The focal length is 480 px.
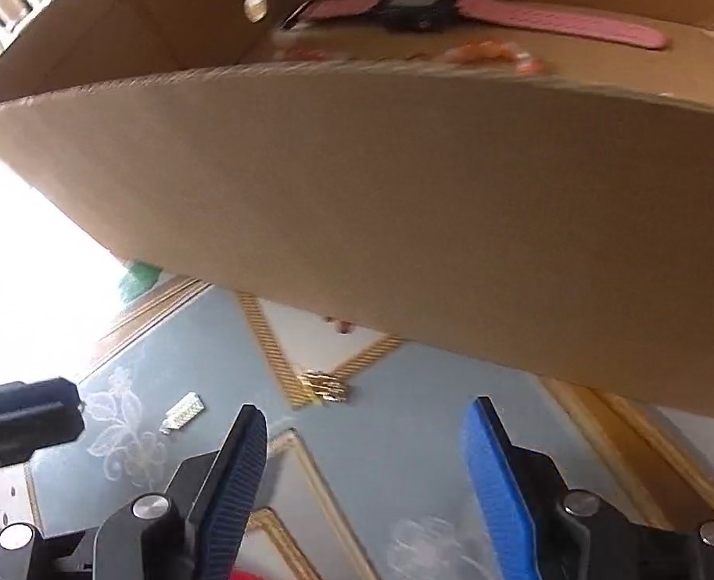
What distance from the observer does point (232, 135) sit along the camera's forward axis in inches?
3.79

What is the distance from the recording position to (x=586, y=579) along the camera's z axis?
0.181ft

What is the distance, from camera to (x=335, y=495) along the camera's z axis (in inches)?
5.80

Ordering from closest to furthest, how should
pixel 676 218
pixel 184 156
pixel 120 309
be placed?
pixel 676 218, pixel 184 156, pixel 120 309

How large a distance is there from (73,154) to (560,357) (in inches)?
6.55

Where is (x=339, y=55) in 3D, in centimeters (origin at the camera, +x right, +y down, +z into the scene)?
(-1.0, -13.6, 25.5)

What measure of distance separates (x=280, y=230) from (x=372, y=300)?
0.121 feet

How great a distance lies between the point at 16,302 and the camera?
248 millimetres

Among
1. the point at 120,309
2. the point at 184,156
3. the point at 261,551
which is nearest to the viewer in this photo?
the point at 184,156

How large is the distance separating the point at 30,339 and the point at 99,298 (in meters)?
0.058

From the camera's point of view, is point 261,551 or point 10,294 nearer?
point 261,551

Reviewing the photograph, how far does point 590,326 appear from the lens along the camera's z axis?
0.105 meters

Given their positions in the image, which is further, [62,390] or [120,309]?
[120,309]

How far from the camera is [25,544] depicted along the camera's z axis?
0.063 meters

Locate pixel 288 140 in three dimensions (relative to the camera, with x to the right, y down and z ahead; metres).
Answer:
(-0.013, -0.029, 0.091)

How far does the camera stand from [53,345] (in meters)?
0.219

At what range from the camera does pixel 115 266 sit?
0.231 metres

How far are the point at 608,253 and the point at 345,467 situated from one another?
10.9cm

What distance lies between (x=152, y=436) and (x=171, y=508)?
0.115 meters

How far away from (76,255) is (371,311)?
0.634 ft

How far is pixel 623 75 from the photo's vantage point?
0.628ft

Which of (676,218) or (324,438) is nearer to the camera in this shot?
(676,218)

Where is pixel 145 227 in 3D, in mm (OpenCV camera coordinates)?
(-81, -24, 171)
